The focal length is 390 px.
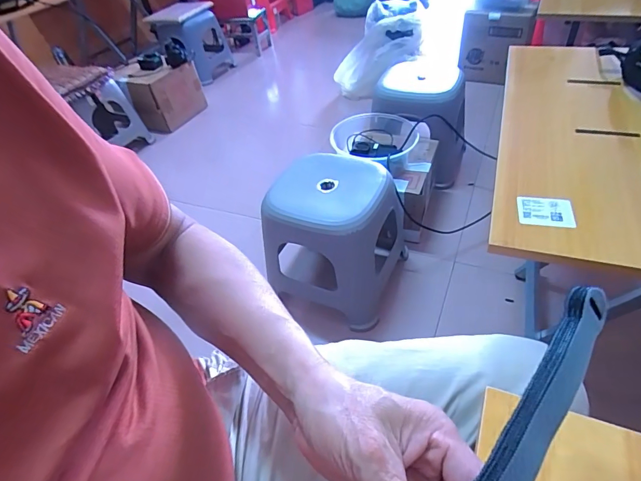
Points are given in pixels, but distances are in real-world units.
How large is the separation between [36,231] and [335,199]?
66.4cm

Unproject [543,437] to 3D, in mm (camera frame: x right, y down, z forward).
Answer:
(117, 103, 201)

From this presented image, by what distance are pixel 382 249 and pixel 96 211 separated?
937 millimetres

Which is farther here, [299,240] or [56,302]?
[299,240]

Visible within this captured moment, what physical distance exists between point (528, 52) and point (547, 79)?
9.7 centimetres

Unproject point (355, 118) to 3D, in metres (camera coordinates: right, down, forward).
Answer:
(0.105, -0.362, 1.158)

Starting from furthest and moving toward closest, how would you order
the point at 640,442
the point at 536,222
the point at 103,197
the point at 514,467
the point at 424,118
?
the point at 424,118
the point at 536,222
the point at 640,442
the point at 103,197
the point at 514,467

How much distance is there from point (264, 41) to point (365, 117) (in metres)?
1.610

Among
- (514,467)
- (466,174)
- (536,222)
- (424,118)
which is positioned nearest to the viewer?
(514,467)

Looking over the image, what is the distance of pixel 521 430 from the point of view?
0.200 meters

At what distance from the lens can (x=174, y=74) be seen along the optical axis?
1.744 meters

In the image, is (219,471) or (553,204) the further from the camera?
(553,204)

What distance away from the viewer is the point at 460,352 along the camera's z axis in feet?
1.266

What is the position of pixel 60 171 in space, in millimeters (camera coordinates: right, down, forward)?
(-148, -39, 231)

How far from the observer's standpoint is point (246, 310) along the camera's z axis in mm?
323

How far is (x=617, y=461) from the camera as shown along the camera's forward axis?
0.885 ft

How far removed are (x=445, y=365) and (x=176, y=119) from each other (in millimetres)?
1758

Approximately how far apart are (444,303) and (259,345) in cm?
84.0

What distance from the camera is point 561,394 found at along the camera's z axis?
0.207 meters

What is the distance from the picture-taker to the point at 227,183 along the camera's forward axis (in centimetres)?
218.3

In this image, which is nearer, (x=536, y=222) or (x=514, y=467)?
(x=514, y=467)

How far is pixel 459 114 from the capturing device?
47.37 inches

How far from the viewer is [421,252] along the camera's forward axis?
1.104 metres
